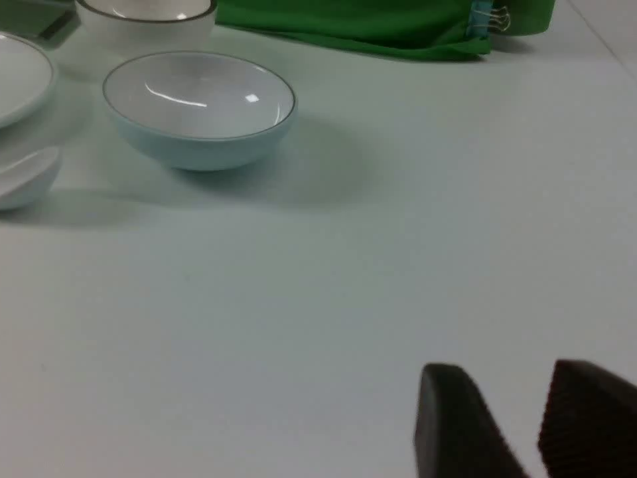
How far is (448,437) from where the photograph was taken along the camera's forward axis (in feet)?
0.291

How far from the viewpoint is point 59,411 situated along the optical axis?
24.5 centimetres

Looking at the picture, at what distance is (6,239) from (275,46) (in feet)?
1.140

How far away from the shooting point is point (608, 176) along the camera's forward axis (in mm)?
466

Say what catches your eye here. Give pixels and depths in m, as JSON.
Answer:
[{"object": "bowl", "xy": [199, 109], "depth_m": 0.464}]

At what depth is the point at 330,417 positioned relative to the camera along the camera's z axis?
0.262m

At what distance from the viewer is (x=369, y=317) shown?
314 mm

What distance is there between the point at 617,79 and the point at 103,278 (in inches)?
21.75

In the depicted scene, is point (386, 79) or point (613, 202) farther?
point (386, 79)

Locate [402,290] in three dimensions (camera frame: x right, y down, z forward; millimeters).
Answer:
(46, 28, 333)

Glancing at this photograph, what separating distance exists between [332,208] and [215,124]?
12.7 centimetres

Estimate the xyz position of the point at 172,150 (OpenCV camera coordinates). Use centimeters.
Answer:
(-8.7, -5.3, 35.5)

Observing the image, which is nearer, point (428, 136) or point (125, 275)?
point (125, 275)

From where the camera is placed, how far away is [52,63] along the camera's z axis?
1.476 feet

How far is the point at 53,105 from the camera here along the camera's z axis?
43.9 centimetres

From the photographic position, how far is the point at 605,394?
0.097 metres

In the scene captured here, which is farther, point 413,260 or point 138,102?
point 138,102

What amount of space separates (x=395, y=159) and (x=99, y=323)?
0.248 metres
